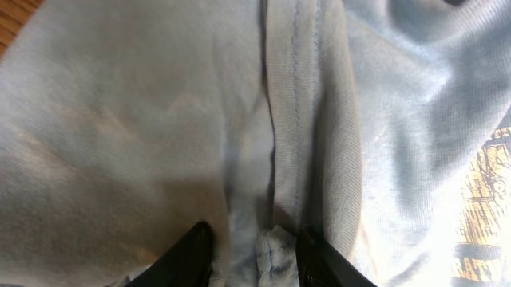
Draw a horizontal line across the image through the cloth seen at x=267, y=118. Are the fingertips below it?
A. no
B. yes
B
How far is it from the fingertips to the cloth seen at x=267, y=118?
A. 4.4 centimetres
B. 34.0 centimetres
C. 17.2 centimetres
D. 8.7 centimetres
A
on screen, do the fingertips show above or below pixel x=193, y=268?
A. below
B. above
B
